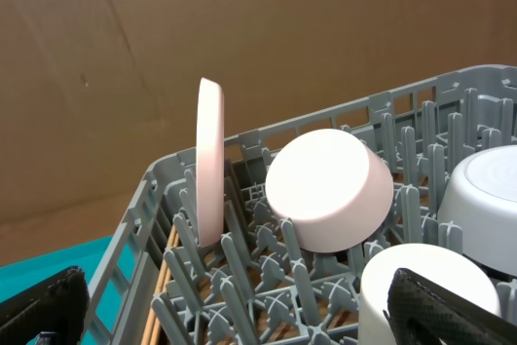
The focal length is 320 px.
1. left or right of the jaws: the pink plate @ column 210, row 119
left
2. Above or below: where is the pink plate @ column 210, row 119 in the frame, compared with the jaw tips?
above
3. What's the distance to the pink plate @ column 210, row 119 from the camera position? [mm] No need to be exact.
272
